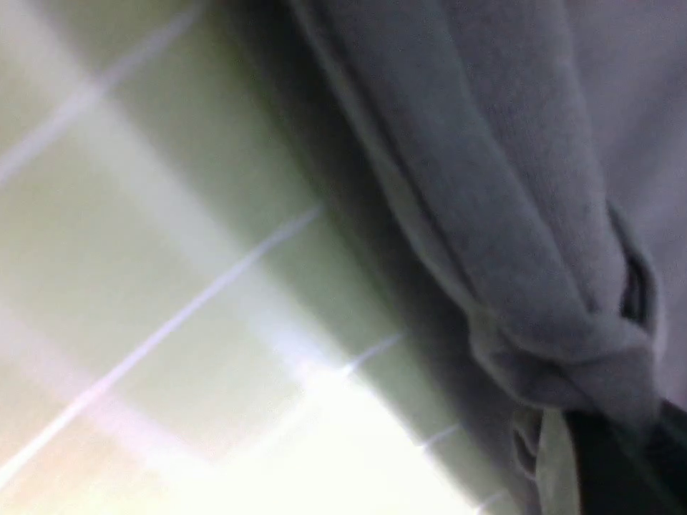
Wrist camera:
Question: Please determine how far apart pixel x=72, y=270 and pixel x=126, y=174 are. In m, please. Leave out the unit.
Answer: 0.022

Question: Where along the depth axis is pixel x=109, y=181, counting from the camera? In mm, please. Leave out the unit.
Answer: 125

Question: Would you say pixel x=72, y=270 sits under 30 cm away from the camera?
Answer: Yes.

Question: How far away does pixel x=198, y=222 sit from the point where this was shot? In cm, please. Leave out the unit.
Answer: 13.6

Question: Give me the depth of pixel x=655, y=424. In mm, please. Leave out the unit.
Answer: 93

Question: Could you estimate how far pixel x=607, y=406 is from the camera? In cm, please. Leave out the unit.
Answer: 10.0

